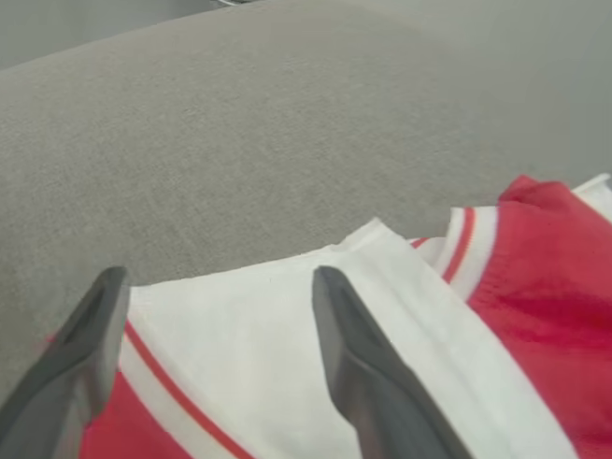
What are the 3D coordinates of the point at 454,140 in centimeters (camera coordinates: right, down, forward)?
(7.9, -4.9, 27.4)

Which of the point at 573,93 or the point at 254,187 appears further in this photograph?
the point at 573,93

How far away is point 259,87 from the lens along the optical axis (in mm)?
302

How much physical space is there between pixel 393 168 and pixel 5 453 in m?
0.223

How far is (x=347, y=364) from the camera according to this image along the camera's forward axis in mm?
85

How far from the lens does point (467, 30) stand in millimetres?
740

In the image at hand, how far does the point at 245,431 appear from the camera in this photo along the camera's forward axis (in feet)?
0.501

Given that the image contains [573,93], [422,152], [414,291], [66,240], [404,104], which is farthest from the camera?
[573,93]

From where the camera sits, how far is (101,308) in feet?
0.284

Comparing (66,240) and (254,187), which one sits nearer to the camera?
(66,240)

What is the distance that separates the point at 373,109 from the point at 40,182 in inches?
7.82

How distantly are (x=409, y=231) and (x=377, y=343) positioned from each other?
0.139 meters

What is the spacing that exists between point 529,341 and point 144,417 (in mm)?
131

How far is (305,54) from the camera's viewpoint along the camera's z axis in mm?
340

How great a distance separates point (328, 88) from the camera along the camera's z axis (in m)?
0.307

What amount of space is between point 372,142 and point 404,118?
0.033 m

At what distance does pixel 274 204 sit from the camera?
0.226 meters

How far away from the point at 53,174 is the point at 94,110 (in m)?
0.062

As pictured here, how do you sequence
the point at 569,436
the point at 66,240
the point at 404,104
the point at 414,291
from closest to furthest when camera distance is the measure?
the point at 569,436 → the point at 414,291 → the point at 66,240 → the point at 404,104

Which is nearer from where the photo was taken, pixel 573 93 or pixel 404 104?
pixel 404 104

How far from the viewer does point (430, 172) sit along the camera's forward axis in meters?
0.252

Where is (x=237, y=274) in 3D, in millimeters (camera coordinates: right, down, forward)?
(-29, 19, 196)

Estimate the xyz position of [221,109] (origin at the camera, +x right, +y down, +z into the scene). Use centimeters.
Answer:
(-5.2, -7.4, 28.2)
